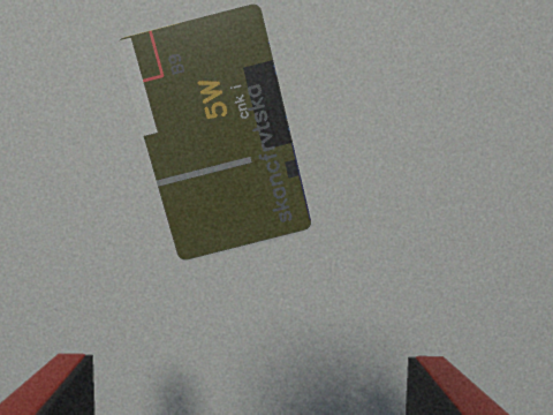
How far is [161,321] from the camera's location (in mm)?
179

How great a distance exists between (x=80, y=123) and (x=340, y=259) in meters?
0.11

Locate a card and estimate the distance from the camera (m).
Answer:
[217, 131], 0.169 m

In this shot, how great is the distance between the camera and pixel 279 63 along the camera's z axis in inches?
6.60

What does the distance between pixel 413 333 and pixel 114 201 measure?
131mm

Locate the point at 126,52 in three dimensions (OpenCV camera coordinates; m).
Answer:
(-0.055, -0.057, 0.162)

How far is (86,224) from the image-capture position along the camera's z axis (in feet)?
0.56

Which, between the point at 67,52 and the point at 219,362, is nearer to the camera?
the point at 67,52

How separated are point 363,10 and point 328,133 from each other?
0.150ft

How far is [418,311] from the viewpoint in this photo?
187 millimetres

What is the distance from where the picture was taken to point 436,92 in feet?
0.57

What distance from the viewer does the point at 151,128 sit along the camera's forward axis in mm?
166

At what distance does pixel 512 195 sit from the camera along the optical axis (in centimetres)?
18.2

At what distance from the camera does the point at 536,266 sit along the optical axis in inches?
7.39

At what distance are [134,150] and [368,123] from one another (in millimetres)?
89

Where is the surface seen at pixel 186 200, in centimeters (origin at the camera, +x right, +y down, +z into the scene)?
(-3.5, -0.3, 17.2)
